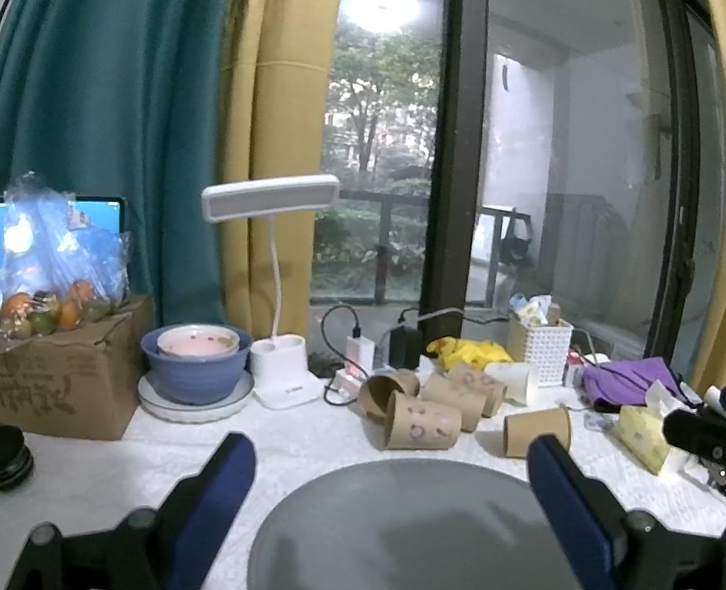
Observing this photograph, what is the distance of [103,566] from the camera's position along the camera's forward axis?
5.4cm

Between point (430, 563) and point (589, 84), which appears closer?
point (430, 563)

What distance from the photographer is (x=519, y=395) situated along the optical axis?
1.792 ft

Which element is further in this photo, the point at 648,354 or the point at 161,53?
the point at 648,354

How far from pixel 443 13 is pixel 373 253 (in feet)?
1.798

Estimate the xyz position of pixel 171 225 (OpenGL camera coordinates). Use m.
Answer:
(-0.282, 0.108, -0.516)

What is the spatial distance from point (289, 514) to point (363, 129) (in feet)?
2.067

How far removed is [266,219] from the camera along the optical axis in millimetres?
532

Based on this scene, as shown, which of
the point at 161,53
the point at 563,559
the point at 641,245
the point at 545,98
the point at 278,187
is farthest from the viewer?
the point at 641,245

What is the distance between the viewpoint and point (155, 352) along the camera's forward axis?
18.11 inches

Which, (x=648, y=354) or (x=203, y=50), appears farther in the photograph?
(x=648, y=354)

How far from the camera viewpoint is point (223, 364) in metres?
0.464

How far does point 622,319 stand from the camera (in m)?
0.991

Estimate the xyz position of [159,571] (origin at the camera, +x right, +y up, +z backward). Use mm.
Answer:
(-45, -57, -58)

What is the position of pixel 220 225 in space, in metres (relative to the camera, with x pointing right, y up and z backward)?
(-0.204, 0.103, -0.525)

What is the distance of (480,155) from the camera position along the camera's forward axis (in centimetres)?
71.8

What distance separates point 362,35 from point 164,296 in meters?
0.589

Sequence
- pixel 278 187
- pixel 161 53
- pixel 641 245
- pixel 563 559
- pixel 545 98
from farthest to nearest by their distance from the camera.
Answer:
pixel 641 245 > pixel 545 98 > pixel 161 53 > pixel 278 187 > pixel 563 559

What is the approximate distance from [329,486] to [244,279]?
1.062 ft

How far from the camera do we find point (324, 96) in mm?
505

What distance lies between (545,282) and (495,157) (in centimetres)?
32.7

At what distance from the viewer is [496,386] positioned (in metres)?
0.519

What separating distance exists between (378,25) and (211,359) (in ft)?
2.183
